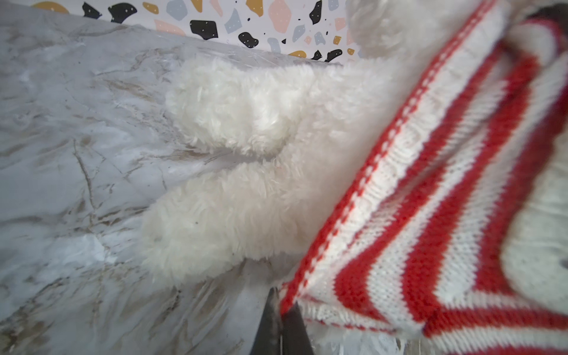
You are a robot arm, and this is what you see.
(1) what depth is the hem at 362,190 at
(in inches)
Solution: Roughly 2.8 inches from the viewpoint.
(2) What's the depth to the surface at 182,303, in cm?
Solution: About 15.9 centimetres from the camera.
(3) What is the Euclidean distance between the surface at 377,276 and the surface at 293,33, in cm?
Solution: Just about 57.8 centimetres.
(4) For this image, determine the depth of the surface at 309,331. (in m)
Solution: That's 0.171 metres.
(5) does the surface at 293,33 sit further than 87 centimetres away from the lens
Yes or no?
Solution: no
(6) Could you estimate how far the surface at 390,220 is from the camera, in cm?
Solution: It's roughly 7.8 centimetres from the lens.
